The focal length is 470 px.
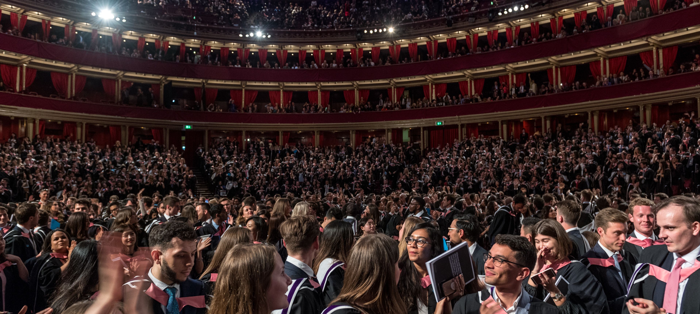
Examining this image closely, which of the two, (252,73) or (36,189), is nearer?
(36,189)

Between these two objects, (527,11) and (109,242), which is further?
(527,11)

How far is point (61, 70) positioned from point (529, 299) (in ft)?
107

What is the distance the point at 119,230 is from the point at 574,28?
27509 millimetres

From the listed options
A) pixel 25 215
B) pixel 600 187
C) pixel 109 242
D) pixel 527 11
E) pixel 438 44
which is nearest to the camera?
pixel 109 242

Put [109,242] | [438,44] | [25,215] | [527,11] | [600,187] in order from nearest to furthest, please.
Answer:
[109,242], [25,215], [600,187], [527,11], [438,44]

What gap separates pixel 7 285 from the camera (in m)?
4.22

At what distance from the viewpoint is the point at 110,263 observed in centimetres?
188

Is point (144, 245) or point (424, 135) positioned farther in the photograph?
point (424, 135)

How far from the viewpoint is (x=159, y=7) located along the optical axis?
32.4 meters

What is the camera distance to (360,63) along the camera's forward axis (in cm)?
3409

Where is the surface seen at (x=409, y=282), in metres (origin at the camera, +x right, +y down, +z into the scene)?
(0.47, 1.00, 3.74)

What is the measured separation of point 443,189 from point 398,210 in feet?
27.6

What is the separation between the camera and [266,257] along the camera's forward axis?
253 cm

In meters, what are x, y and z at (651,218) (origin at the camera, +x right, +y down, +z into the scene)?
(3.30, 0.67, 5.15)

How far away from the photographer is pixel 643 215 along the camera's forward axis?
16.7 feet

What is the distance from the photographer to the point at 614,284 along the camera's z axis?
3963 millimetres

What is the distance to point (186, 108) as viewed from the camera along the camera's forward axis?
107 ft

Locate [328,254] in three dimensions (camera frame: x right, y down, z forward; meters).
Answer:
(-0.19, 0.86, 4.17)

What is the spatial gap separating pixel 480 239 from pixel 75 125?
1108 inches

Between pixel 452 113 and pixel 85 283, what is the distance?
28.9 meters

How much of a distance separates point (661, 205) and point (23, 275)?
5.46 meters

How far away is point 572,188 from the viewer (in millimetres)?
16766
